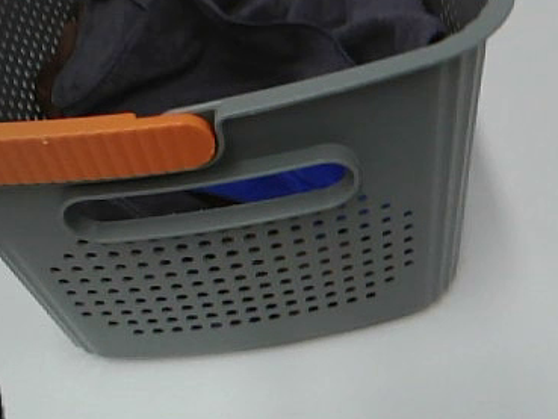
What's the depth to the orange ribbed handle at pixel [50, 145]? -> 26.8 cm
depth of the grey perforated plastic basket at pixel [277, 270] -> 35.6 cm
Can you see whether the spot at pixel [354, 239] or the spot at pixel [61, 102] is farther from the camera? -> the spot at pixel [61, 102]
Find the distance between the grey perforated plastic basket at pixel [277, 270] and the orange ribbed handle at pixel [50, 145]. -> 12.9 cm
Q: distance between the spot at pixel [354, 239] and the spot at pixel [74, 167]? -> 13.3 cm
